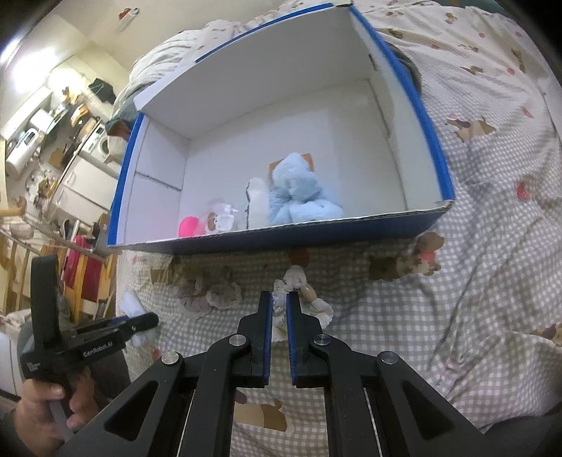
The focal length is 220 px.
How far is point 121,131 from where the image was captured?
1.447 ft

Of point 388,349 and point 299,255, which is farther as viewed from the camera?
point 299,255

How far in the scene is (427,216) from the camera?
0.089m

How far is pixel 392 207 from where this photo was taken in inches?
7.45

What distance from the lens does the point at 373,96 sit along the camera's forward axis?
20.7cm

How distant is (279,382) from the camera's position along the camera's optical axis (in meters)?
0.155

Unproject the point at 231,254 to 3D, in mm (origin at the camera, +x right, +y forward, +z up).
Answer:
(-58, 257, -13)

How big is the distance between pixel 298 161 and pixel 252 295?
0.143m

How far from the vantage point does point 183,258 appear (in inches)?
11.52

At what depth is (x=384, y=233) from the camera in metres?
0.146

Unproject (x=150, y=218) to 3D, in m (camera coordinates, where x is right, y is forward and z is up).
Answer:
(-0.192, 0.280, 0.037)

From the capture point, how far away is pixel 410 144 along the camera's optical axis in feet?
0.392

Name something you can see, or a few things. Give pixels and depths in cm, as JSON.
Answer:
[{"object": "white sock", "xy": [256, 199], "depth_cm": 21.4}, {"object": "box", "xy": [435, 150], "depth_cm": 7.9}, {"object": "light blue plush", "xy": [299, 193], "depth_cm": 19.5}]

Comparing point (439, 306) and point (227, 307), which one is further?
point (227, 307)

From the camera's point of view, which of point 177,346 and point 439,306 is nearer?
point 439,306

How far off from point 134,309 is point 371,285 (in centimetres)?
25.8

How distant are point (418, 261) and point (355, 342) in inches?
3.48

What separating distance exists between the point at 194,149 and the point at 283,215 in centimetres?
25.1
